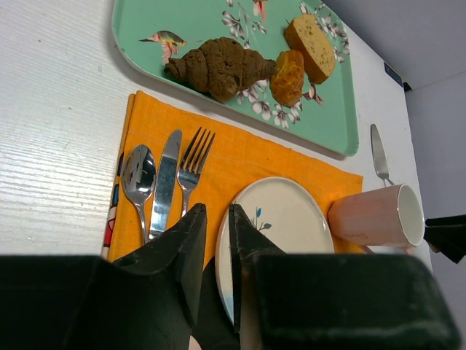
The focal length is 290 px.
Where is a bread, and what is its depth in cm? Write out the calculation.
Location: (304, 36)
Opposite edges: (294, 18), (329, 76)
Apparent span = √((329 − 294)² + (76 − 18)²) = 68 px
Actual span ≈ 11.0 cm
Distance = focal length × actual span / apparent span = 290 × 11.0 / 68 = 46.9 cm
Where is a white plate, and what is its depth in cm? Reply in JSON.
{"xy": [279, 205], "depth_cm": 37.4}
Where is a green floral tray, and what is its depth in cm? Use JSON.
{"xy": [154, 30], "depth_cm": 31.2}
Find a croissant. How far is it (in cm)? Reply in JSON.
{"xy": [220, 68], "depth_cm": 30.2}
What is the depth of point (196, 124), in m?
0.319
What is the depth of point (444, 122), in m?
0.764
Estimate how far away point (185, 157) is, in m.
0.302
